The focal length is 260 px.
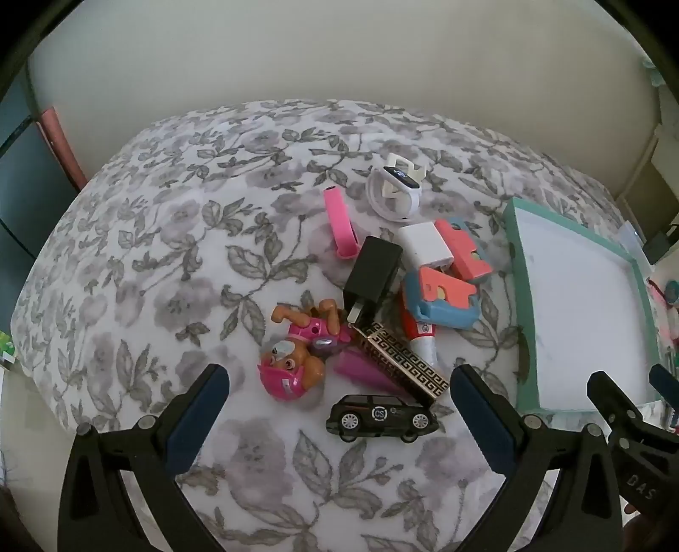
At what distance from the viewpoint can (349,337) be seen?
19.4cm

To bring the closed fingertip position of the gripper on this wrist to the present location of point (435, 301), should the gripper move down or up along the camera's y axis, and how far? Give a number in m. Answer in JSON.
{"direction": "up", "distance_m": 0.028}

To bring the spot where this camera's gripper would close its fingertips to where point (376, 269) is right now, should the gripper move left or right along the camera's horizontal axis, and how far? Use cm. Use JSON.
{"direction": "right", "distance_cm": 2.8}

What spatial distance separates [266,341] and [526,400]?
21.9 centimetres

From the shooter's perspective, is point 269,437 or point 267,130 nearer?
point 269,437

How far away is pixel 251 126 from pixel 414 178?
1.073ft

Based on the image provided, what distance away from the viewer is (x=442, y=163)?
0.310 meters

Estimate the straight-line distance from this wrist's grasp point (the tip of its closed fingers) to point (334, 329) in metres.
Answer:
0.056

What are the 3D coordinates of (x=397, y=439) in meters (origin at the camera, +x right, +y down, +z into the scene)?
(0.043, 0.107, 0.165)

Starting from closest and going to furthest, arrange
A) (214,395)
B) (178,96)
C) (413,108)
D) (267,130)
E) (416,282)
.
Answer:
1. (214,395)
2. (416,282)
3. (267,130)
4. (413,108)
5. (178,96)

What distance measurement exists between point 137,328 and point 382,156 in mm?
362

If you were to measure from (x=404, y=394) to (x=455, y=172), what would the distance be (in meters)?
0.287

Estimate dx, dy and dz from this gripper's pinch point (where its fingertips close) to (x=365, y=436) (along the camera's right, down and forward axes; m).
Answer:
(0.018, 0.061, 0.024)

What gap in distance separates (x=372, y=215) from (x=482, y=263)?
0.404ft

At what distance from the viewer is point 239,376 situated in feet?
0.620

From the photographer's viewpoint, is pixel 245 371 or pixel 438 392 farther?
pixel 245 371

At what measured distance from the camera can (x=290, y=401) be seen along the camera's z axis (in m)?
0.180

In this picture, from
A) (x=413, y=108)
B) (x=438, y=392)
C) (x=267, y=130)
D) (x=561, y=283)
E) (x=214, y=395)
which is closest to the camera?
(x=214, y=395)

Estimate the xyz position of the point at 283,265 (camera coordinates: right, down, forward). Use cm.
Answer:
(-5.1, -2.5, 23.8)

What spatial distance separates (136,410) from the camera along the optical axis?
16.9 centimetres

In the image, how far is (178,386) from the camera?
183 millimetres

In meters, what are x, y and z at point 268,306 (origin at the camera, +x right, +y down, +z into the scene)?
(-0.060, 0.012, 0.219)

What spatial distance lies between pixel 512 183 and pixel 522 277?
190mm

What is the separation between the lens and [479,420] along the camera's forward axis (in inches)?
3.02

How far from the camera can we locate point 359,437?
16.7cm

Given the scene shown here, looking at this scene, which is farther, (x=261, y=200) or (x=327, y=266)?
(x=261, y=200)

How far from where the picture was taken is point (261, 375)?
159mm
